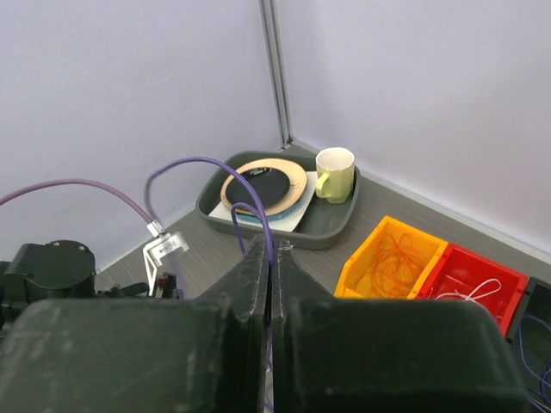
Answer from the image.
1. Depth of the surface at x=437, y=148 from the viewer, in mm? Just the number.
692
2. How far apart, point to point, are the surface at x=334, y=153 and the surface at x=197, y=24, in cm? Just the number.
40.5
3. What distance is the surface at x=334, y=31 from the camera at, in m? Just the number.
0.722
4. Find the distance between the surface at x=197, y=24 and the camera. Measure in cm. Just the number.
71.8
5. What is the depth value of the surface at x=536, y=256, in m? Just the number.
0.620
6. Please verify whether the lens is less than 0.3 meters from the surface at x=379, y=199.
no
